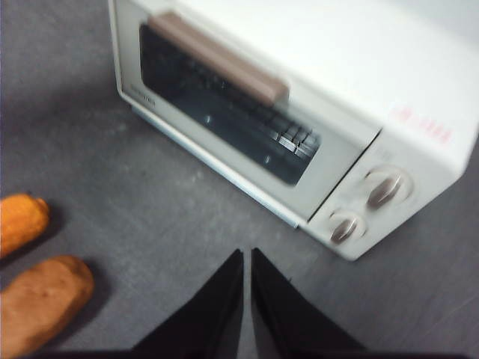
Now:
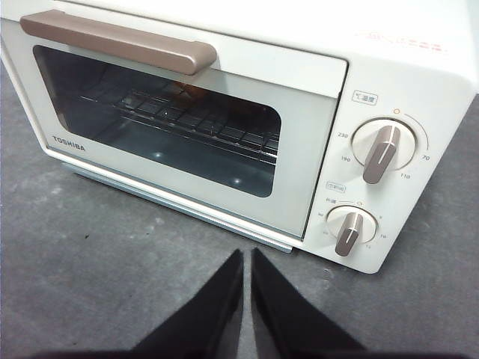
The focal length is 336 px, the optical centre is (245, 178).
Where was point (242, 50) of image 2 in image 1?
[308, 92]
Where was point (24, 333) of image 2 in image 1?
[95, 237]
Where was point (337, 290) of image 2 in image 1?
[322, 263]
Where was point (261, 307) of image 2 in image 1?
on the gripper
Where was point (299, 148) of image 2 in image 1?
[326, 165]
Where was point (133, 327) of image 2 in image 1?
[172, 252]
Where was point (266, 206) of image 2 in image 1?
[287, 192]
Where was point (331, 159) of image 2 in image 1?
[347, 182]
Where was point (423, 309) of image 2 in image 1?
[378, 292]
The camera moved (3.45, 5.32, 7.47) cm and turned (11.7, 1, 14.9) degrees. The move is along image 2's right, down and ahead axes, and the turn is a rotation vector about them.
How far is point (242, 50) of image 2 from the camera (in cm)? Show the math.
Same point in image 1: (308, 92)
Lens distortion: small
With the camera's turn undone = (308, 92) rotated by (-11.7, -1, -14.9) degrees = (285, 150)
Shift in y = 150 - 50 = 100 px
Pixels from centre = 150 - 178 = -28 px
Depth = (focal length * move down - pixels from centre * move ahead) / shift = (336 * 5.32 - (-28) * 7.47) / 100 = (1787.52 - (-209.16)) / 100 = 1996.68 / 100 = 20.0 cm
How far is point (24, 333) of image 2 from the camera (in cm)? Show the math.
Same point in image 1: (95, 237)
Lens distortion: small
With the camera's turn undone = (95, 237) rotated by (-11.7, -1, -14.9) degrees = (108, 353)
Shift in x = 108 - 24 = 84 px
Pixels from centre = 108 - 245 = -137 px
Depth = (focal length * move right - pixels from centre * move ahead) / shift = (336 * 3.45 - (-137) * 7.47) / 84 = (1159.2 - (-1023.39)) / 84 = 2182.59 / 84 = 26.0 cm
